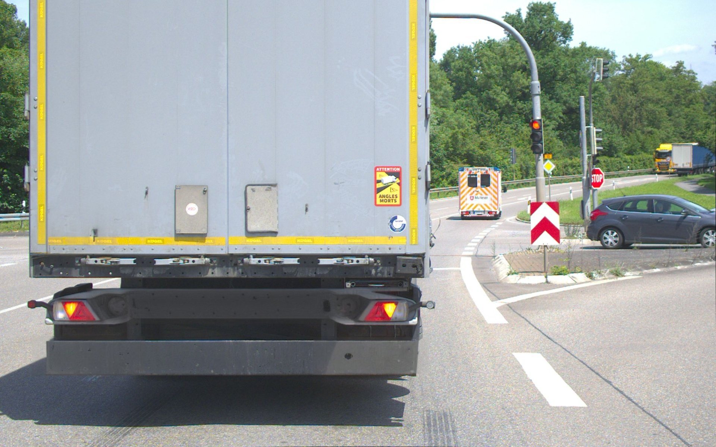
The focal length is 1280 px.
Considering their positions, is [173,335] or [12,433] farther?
[173,335]

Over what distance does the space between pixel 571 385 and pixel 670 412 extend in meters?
1.33

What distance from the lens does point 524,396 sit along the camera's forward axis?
9.64 meters

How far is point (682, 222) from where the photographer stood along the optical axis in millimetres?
33675

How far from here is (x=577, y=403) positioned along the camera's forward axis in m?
9.35

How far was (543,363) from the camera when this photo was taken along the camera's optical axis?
11.6 meters

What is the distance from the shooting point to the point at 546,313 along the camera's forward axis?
16.7 meters

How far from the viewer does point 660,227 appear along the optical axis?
33.9m

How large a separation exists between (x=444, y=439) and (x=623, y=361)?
416 cm

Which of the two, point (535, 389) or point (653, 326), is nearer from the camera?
point (535, 389)

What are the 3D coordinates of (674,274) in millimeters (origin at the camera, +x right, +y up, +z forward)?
(5807, -1014, 23311)

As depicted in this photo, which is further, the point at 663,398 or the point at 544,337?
the point at 544,337

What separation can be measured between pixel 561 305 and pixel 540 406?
883 centimetres

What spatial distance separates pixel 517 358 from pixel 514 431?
3.79 m

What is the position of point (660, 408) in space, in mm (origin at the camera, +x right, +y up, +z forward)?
(2210, -1362, 9261)

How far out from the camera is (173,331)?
8.99 meters

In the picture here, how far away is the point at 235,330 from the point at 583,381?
3074 mm

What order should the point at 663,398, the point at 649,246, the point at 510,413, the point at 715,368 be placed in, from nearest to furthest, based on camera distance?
the point at 510,413
the point at 663,398
the point at 715,368
the point at 649,246

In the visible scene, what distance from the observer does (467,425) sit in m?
8.48

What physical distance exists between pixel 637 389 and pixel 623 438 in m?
2.01

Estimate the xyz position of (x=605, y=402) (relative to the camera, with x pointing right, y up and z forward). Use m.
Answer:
(1.84, -1.34, 9.43)

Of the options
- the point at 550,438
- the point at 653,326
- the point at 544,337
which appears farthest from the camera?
the point at 653,326

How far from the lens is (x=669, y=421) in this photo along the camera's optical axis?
8651mm
